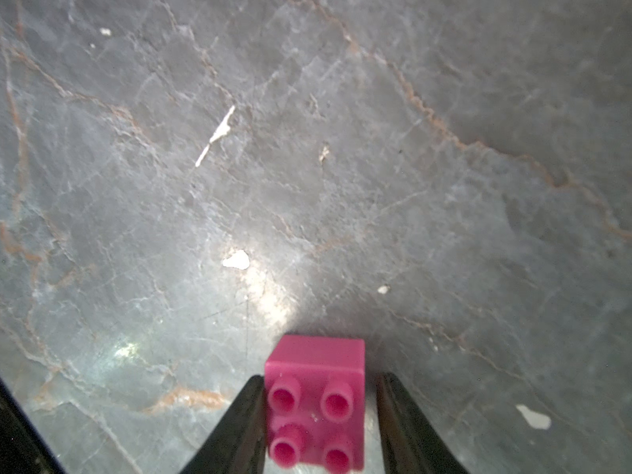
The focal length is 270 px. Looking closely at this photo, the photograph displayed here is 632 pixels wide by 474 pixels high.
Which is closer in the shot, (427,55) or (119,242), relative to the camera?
(427,55)

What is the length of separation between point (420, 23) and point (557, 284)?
9.0 centimetres

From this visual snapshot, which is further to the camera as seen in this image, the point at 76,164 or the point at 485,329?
the point at 76,164

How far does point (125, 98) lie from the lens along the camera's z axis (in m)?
0.106

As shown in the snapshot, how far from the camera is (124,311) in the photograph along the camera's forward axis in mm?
116

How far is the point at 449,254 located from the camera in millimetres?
89

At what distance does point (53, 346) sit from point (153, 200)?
0.276ft

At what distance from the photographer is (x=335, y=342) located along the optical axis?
0.094 metres

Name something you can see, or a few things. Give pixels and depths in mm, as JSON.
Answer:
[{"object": "pink brick", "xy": [315, 406], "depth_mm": 82}]

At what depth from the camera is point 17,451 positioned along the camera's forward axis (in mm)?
136

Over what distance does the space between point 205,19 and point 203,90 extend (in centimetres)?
2.3

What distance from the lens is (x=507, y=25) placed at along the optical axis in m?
0.079

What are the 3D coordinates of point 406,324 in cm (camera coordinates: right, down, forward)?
(3.2, 2.9, 9.4)

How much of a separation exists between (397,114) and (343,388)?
82mm

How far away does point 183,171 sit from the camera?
0.341 ft

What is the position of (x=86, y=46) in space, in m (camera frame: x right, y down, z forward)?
(-0.091, -0.070, 0.107)

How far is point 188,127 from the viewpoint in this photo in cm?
10.2
